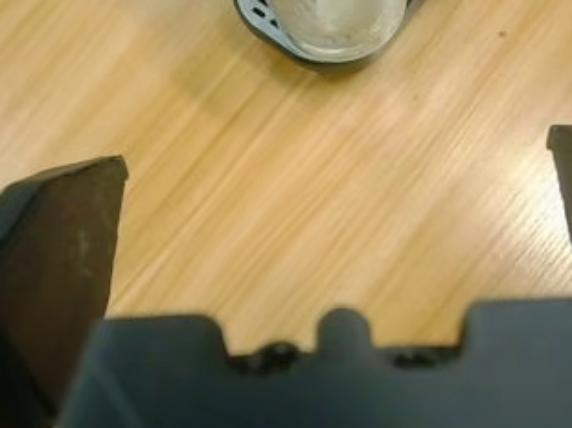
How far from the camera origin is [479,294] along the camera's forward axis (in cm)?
25.1

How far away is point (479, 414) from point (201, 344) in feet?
0.092

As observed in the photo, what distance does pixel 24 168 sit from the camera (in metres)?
0.302

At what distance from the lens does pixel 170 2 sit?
306 mm

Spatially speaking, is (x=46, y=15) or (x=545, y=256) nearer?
(x=545, y=256)

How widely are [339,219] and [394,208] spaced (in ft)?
0.091

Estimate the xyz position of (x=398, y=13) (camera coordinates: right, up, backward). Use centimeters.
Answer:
(5.2, 9.3, -24.6)

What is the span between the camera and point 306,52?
25.7cm

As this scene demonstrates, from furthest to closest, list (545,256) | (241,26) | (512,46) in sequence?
(241,26), (512,46), (545,256)

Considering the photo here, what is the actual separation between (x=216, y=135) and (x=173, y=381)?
24.2cm

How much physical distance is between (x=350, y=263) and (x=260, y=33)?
0.401 feet

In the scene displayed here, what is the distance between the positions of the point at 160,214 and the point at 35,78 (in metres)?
0.108

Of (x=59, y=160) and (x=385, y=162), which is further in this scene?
(x=59, y=160)

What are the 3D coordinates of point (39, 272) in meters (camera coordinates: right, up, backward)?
(-0.039, -0.009, -0.092)

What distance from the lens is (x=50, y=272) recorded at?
9.5 cm

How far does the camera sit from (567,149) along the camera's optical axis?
0.352 feet

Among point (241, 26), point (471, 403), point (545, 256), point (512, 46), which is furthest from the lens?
point (241, 26)

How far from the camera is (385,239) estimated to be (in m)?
0.263

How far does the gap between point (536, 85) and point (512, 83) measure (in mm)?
12

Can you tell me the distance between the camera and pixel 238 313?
0.269 meters

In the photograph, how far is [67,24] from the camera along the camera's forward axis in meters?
0.314

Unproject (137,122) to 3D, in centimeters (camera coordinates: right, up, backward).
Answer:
(-7.8, 4.9, -29.6)
